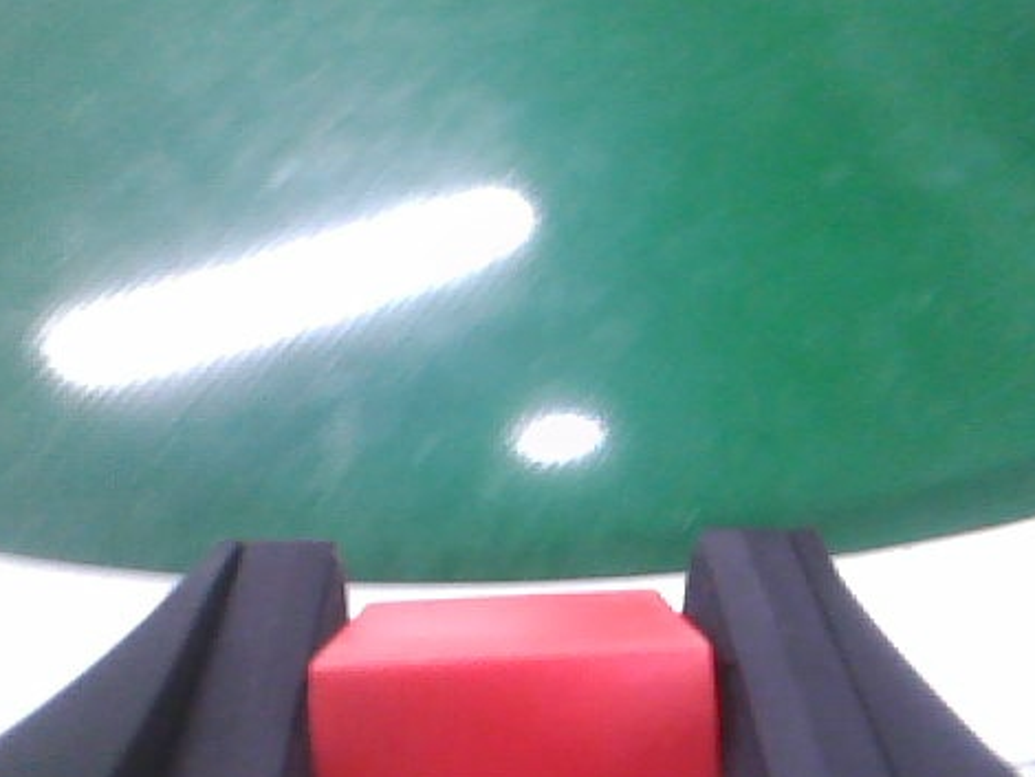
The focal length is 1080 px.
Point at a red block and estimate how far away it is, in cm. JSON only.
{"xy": [514, 751], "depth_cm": 9.3}
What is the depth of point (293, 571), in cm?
10.8
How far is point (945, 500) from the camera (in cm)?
36.0
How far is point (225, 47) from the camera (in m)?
0.476
